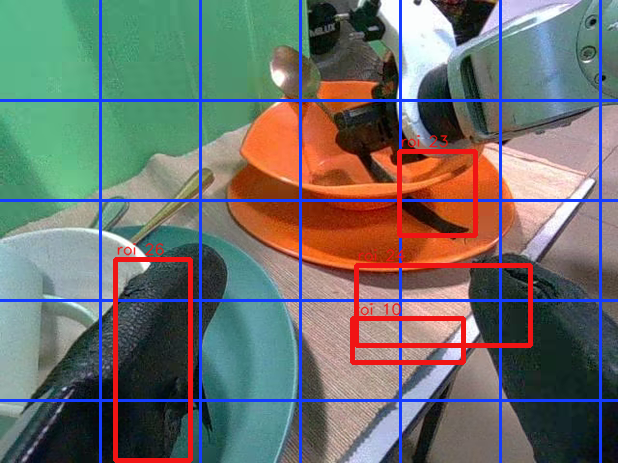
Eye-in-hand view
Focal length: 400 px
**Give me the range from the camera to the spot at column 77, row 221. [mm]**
320

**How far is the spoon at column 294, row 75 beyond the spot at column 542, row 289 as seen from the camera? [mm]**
263

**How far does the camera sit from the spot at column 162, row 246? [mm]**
253

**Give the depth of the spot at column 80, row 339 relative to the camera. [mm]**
63

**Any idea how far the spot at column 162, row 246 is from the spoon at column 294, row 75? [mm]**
189

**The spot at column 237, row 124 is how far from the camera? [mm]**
426

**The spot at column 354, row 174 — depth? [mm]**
334

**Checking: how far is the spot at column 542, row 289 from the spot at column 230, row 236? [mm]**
236

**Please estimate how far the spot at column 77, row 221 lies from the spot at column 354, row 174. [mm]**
233

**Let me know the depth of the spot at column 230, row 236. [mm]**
288

